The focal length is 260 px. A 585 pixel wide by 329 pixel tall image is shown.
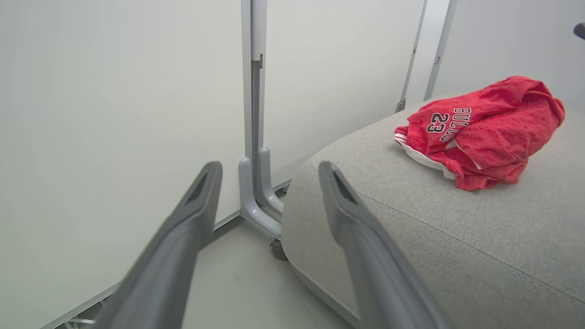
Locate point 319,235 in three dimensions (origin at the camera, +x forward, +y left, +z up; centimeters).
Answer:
(45.5, -4.5, -12.3)

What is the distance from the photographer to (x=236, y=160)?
2.177 ft

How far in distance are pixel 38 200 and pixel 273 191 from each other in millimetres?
561

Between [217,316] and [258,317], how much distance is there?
88mm

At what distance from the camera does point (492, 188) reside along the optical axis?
37.4 cm

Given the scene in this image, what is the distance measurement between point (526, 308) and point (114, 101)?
24.09 inches

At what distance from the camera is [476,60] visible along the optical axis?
1216 millimetres

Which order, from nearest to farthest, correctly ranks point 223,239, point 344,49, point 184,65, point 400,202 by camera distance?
1. point 400,202
2. point 184,65
3. point 223,239
4. point 344,49

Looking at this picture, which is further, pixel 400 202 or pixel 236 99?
pixel 236 99

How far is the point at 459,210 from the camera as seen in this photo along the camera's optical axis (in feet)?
1.144

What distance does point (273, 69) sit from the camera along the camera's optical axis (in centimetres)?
65.2

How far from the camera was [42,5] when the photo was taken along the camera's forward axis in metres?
0.286

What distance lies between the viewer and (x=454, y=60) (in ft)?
4.222

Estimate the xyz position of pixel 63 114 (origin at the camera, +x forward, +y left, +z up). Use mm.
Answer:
(347, 341, 73)

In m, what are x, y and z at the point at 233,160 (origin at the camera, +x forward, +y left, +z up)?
(0.654, 0.155, 0.010)

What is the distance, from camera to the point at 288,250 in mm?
545

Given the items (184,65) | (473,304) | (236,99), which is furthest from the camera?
(236,99)

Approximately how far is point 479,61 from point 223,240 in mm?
1385

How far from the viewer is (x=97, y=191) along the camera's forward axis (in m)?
0.425

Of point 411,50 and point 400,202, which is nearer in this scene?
point 400,202

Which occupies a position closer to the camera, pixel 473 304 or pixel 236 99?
pixel 473 304

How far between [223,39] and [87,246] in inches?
18.67

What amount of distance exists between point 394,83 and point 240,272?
1157 millimetres
